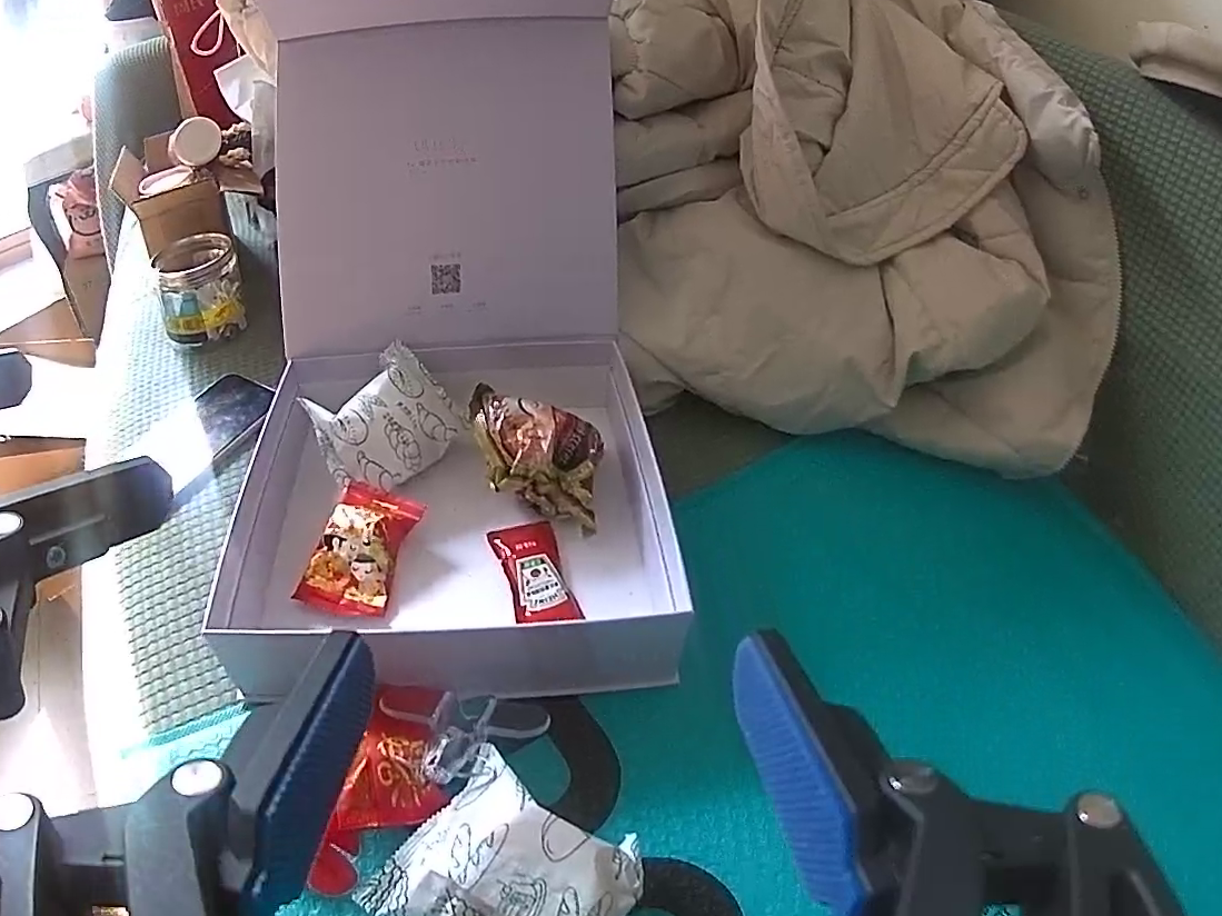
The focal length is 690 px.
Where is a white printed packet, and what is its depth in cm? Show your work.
Pixel: (401, 421)
Opposite edges: (324, 456), (441, 387)
Apparent size = sqrt((441 - 324)^2 + (456 - 387)^2) = 136 px
Real size ≈ 8.4 cm
Depth = focal length * real size / apparent size = 690 * 8.4 / 136 = 42.6 cm
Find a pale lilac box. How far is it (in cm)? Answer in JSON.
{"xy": [445, 126], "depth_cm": 40.2}
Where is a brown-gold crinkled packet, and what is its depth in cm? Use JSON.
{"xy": [544, 451], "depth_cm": 37.3}
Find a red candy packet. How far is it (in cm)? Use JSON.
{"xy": [525, 547], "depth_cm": 37.8}
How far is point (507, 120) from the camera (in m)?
0.40
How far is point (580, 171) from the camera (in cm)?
41.8
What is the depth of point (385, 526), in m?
0.37
